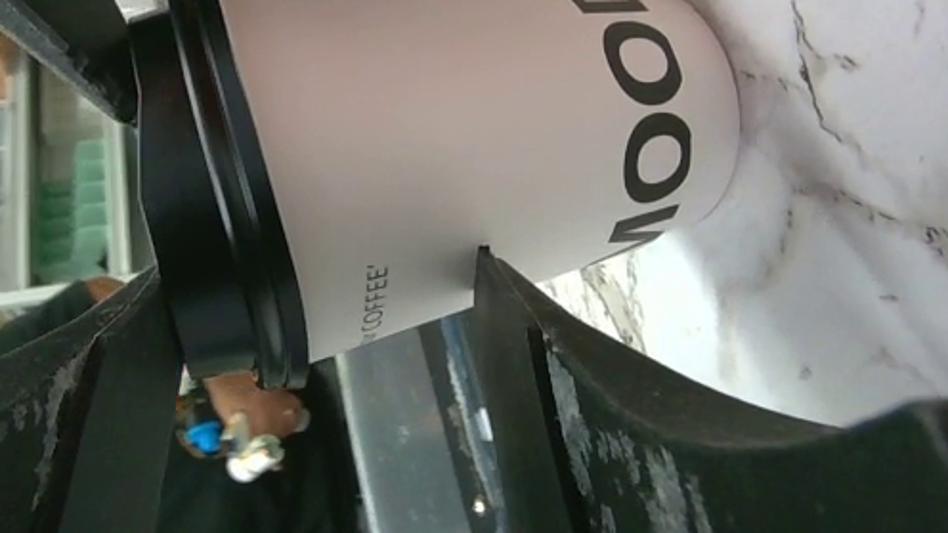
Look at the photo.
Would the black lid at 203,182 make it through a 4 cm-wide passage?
Yep.
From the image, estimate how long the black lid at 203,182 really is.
I'd put the black lid at 203,182 at 6.9 cm.
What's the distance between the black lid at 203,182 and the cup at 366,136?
Around 2.9 cm.
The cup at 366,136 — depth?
About 13.3 cm.
